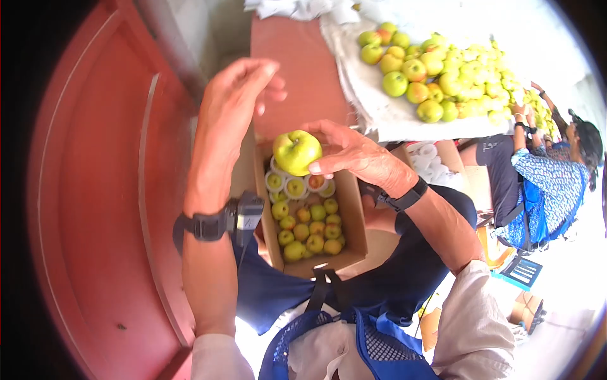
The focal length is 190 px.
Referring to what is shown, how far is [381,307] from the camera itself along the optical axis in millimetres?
394

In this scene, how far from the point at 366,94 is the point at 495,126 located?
0.565 metres

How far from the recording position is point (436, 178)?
0.675 metres

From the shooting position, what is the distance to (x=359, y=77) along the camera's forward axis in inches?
16.12

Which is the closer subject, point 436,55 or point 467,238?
point 467,238

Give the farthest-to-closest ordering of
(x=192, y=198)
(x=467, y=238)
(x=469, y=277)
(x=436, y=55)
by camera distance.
1. (x=436, y=55)
2. (x=467, y=238)
3. (x=469, y=277)
4. (x=192, y=198)

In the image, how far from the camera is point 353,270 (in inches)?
30.46

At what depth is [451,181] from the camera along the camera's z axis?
665 millimetres

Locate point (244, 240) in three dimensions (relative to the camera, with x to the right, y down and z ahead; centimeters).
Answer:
(-10.2, 5.8, 23.8)

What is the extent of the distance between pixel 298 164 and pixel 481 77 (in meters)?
0.804

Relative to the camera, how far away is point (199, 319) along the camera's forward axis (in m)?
0.206

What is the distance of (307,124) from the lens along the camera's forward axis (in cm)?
28.9

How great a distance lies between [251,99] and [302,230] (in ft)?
1.919

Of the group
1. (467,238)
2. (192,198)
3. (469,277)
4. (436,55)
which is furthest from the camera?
(436,55)

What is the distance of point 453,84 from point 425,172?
0.383 m

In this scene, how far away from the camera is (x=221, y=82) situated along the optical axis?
157 mm

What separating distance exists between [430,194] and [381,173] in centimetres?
9.0

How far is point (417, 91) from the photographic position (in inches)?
15.46

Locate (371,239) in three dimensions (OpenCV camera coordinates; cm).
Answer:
(21.5, 18.2, 80.2)

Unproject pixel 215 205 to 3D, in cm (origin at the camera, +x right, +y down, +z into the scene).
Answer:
(-11.4, 1.0, 18.6)

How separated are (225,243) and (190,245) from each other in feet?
0.165

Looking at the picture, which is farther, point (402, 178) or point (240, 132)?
point (402, 178)

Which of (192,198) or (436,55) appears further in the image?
(436,55)
